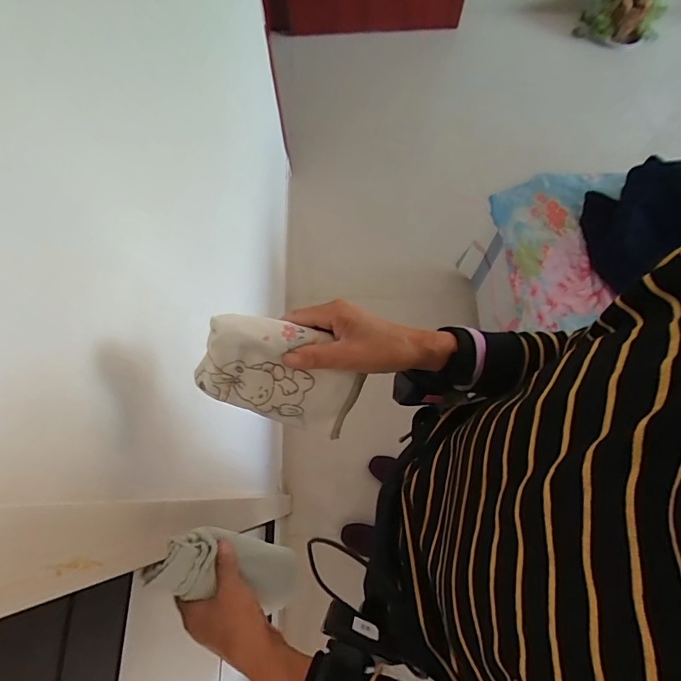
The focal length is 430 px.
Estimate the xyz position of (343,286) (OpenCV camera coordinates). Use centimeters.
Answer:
(1.2, -19.4, 154.3)

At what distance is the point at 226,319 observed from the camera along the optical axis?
1.102 ft

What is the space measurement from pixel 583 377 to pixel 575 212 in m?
1.032

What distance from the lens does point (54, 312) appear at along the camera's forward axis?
1.328m

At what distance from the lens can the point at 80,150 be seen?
1.103 metres

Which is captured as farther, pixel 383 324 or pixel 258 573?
pixel 258 573

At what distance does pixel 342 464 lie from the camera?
55.52 inches

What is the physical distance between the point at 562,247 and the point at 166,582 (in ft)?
3.541

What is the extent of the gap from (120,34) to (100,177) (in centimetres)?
36.5

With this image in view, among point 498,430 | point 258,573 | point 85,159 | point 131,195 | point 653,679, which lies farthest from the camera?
point 131,195

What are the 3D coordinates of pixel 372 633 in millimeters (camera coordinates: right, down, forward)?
(29, 267, 392)

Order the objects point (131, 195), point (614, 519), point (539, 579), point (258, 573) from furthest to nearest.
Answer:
point (131, 195) → point (258, 573) → point (539, 579) → point (614, 519)

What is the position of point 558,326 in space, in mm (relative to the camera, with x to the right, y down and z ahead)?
(522, -34, 1032)

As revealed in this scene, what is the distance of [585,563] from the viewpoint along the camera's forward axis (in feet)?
0.683

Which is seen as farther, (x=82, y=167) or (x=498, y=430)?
(x=82, y=167)

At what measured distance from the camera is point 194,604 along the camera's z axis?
410 mm

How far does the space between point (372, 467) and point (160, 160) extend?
40.95 inches

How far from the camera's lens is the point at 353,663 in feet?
1.228

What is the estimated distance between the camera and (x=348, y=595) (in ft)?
4.218

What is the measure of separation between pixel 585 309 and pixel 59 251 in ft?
4.708

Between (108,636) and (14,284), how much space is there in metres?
1.166

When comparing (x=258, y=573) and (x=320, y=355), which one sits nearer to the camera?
(x=320, y=355)

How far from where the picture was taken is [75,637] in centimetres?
34.6
